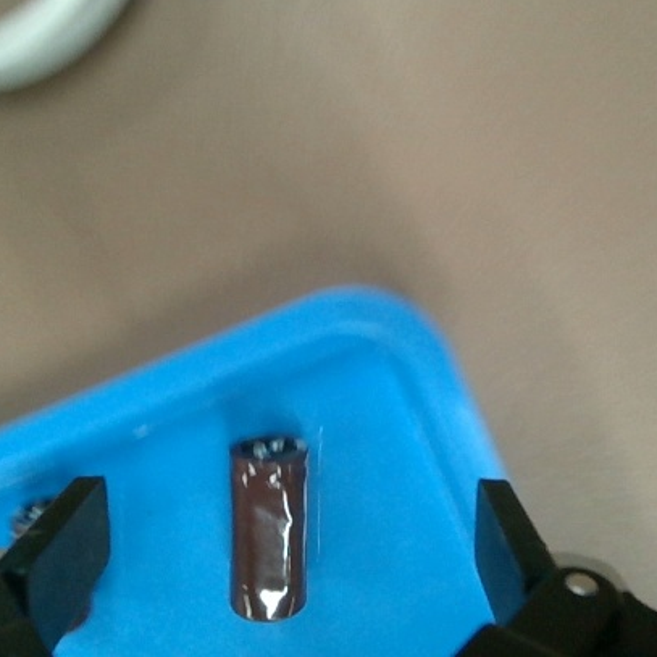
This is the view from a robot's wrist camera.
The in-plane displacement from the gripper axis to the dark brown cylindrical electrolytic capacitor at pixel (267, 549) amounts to 12 mm to the left and 37 mm down.
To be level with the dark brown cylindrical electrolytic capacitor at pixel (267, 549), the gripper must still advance 48 mm.
